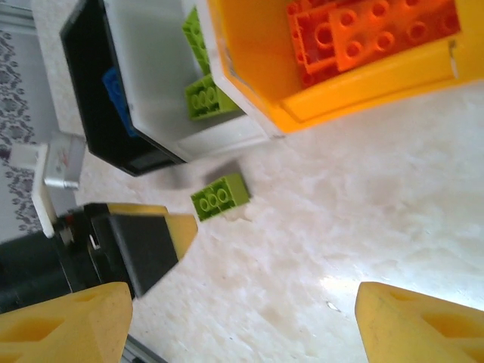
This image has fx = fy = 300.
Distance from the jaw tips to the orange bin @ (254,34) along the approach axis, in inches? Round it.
About 6 in along the axis.
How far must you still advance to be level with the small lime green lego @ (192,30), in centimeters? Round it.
25 cm more.
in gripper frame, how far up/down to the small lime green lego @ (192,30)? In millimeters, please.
Move 82 mm up.
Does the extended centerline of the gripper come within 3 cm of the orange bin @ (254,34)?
no
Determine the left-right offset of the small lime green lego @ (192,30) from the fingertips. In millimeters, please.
Looks like 47 mm to the left.
